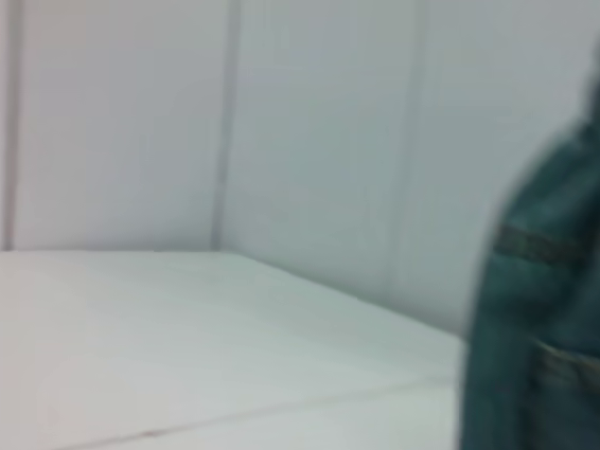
point 373,311 vs point 399,393 farther - Point 373,311
point 54,100 depth - 91.7 cm
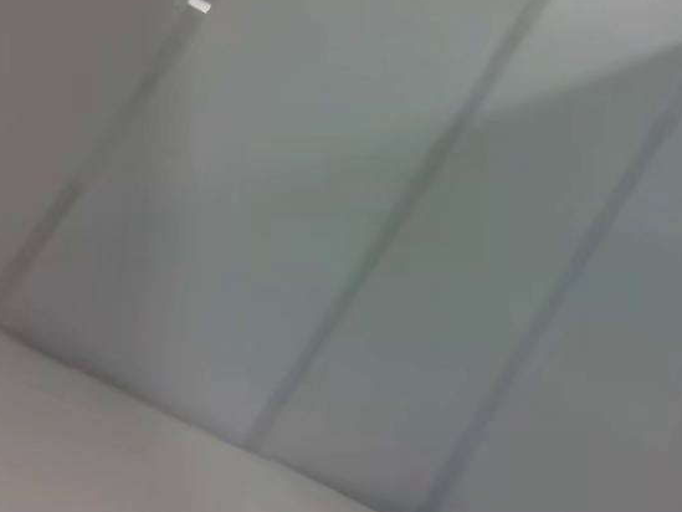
point 599,29 vs point 142,369 farther - Point 599,29
point 21,444 depth - 58.6 cm
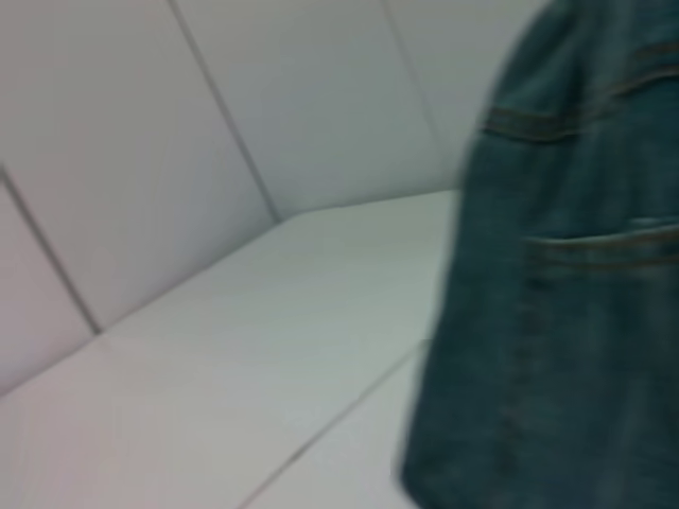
point 282,83 depth - 98.2 cm
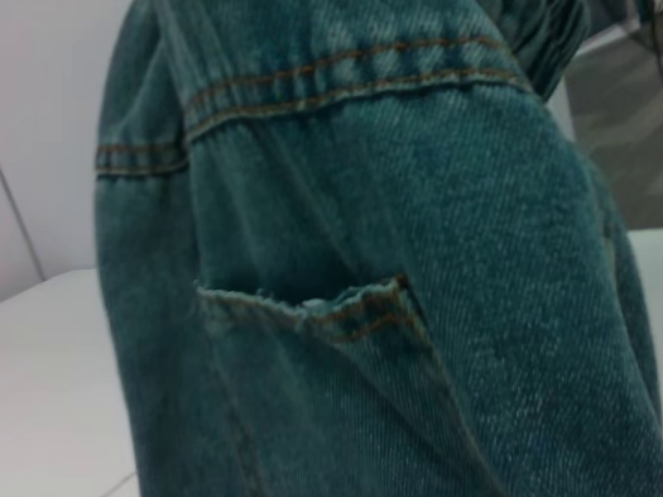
point 58,472 depth - 49.3 cm
